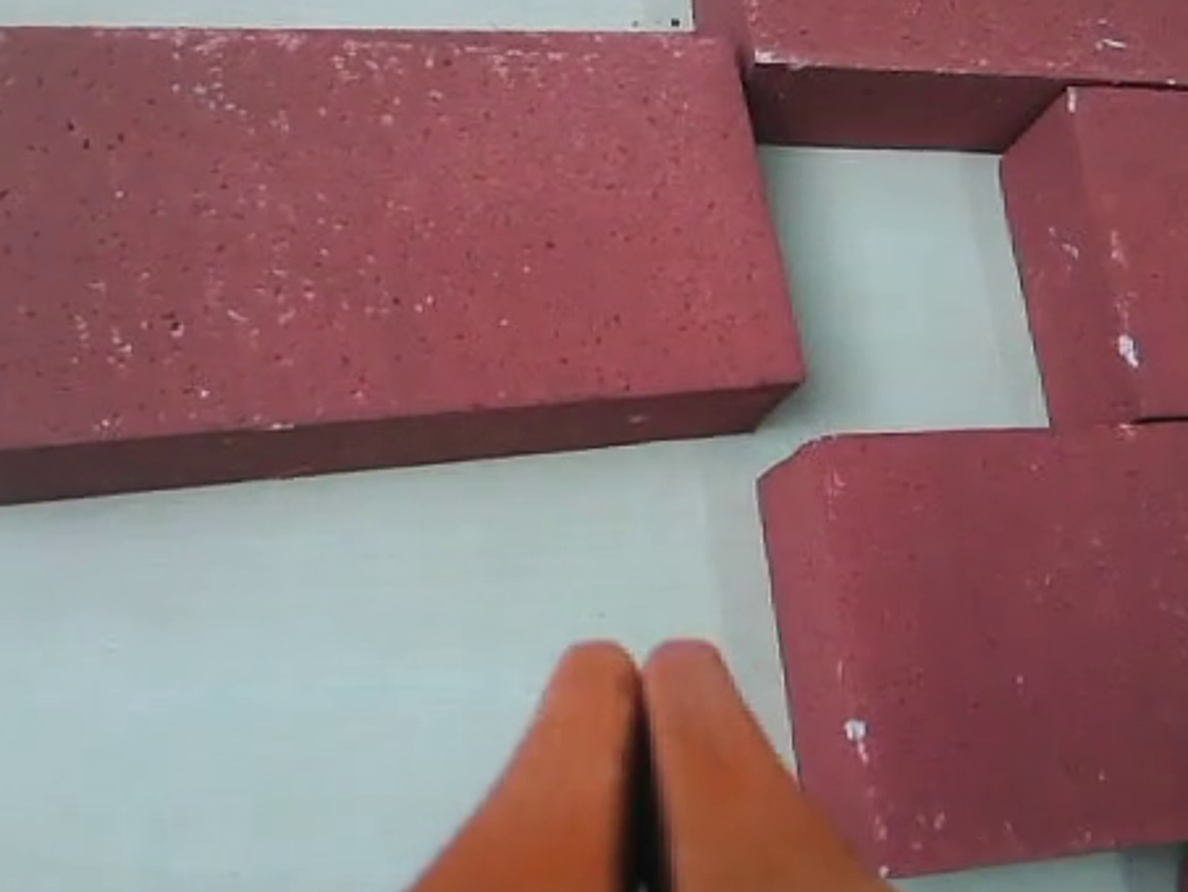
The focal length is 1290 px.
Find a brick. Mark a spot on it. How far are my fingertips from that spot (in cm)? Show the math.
Where the fingertips would meet: pixel (644, 745), depth ≈ 12.0 cm
Brick: pixel (200, 255), depth ≈ 34.6 cm
Forward = object depth - fingertip depth = 34.6 - 12.0 = 22.6 cm
Right of the fingertips ≈ -11.5 cm
Down from the fingertips ≈ -7.1 cm
Distance = √(forward² + right² + down²) = √(22.6² + (-11.5)² + (-7.1)²) = 26.3 cm
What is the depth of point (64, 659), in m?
0.35
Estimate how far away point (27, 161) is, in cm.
34.3
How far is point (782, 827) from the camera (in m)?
0.08
